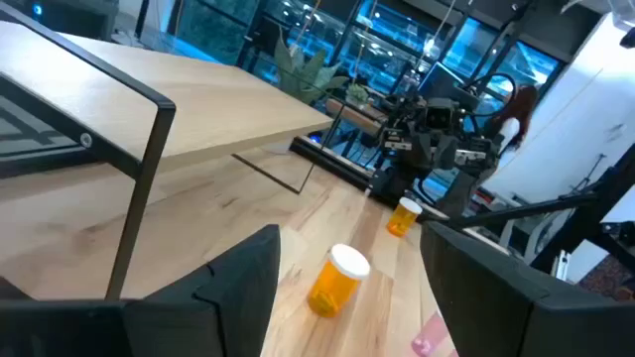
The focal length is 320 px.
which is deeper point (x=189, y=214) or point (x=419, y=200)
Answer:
Between point (x=419, y=200) and point (x=189, y=214), the one that lies farther from the camera is point (x=419, y=200).
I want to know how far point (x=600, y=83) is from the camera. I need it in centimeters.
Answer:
Seen from the camera, point (x=600, y=83) lies at a depth of 347.8 centimetres.
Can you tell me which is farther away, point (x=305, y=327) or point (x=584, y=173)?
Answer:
Checking point (x=305, y=327) against point (x=584, y=173), the farther from the camera turns out to be point (x=584, y=173).
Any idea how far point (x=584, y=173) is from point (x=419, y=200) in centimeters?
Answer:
Point (x=584, y=173) and point (x=419, y=200) sit about 403.9 centimetres from each other.
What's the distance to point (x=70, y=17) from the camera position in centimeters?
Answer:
Along the camera's viewing axis, point (x=70, y=17) is 267.2 centimetres out.
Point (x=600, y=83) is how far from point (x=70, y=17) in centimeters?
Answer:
The real-world distance between point (x=70, y=17) and point (x=600, y=83) is approximately 523.6 centimetres.
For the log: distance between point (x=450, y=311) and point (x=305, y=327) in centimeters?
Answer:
distance from point (x=450, y=311) to point (x=305, y=327) is roughly 25.4 centimetres
